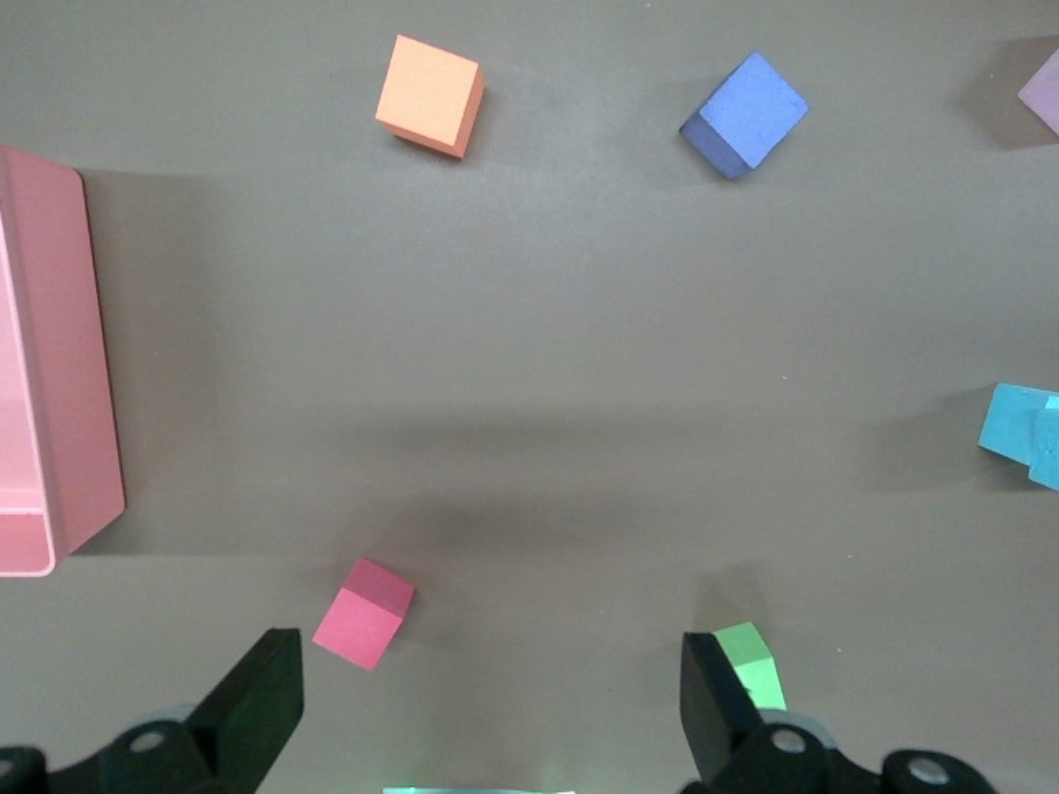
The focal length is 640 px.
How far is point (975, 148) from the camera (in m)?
0.53
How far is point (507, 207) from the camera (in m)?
0.53
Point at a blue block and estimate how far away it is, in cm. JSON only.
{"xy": [1005, 437], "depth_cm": 55.0}
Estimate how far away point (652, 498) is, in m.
0.59
